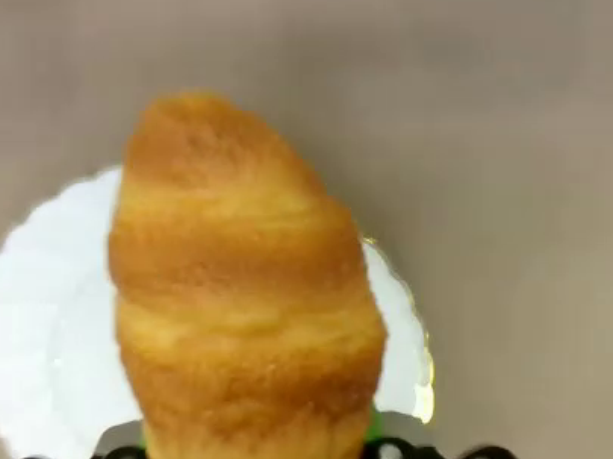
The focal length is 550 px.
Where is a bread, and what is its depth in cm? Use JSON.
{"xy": [252, 330], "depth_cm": 8.9}
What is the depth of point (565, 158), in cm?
20.9
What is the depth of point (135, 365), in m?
0.094
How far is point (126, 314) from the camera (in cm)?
9.5
